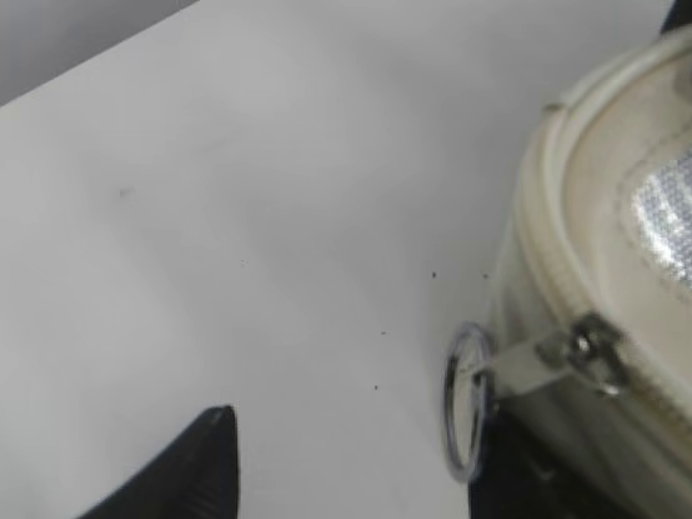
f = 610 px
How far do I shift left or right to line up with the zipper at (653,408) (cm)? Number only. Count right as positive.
+4.1
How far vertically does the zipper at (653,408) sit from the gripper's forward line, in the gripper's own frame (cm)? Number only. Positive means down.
-2.9
